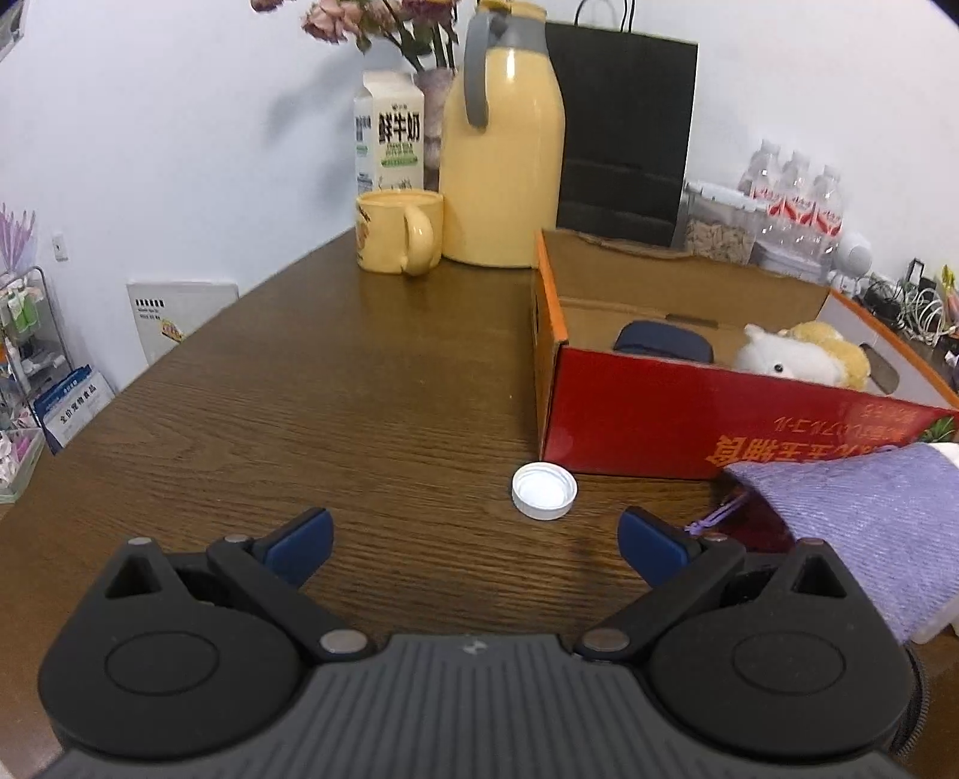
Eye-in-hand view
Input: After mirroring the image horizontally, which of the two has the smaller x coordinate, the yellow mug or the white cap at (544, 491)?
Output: the white cap
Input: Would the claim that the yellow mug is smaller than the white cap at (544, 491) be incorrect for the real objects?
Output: yes
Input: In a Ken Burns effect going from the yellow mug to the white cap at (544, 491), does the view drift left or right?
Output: right
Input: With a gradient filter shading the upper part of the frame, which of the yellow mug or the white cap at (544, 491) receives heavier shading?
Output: the yellow mug
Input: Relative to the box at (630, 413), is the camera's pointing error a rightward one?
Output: no
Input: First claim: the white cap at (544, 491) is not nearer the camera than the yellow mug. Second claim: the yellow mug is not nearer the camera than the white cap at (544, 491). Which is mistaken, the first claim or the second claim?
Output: the first claim
